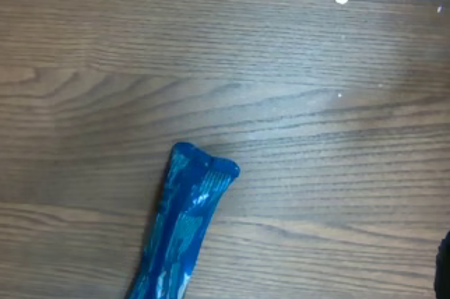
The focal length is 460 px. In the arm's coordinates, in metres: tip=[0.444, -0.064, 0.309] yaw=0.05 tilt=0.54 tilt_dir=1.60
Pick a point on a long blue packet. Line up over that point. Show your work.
Long blue packet: at (203, 175)
Spot straight below the gripper: (184, 165)
Error right in the image: about 0.016 m
Error up in the image: about -0.007 m
Image right, in the arm's axes = (cos(yaw), sin(yaw)) = (cos(0.05), sin(0.05)) = (0.999, 0.050)
Image up, in the arm's axes = (-sin(yaw), cos(yaw)) = (-0.050, 0.999)
Move = error right * image right + error up * image up = 0.016 * (0.999, 0.050) + (-0.007) * (-0.050, 0.999) = (0.016, -0.006) m
Target = tip + move = (0.444, -0.064) + (0.016, -0.006) = (0.460, -0.070) m
Distance to move = sqrt(0.016^2 + (-0.006)^2) = 0.017 m
Lined up already (within 0.02 m)? 0.017 < 0.02, so yes
